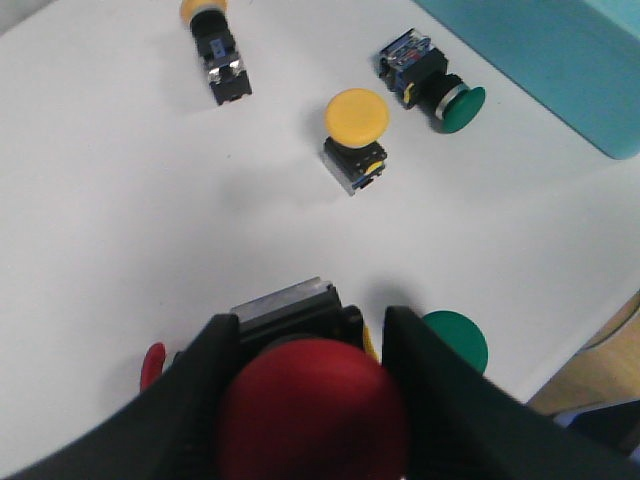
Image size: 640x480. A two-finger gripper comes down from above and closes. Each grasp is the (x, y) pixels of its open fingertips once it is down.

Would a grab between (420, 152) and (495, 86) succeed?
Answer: No

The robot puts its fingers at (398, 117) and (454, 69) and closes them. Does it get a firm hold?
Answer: Yes

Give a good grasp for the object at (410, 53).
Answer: [[394, 113], [455, 71]]

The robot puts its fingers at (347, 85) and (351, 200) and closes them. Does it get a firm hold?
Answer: Yes

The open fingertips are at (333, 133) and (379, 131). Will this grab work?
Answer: No

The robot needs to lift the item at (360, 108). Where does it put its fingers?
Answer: [[310, 141], [402, 138]]

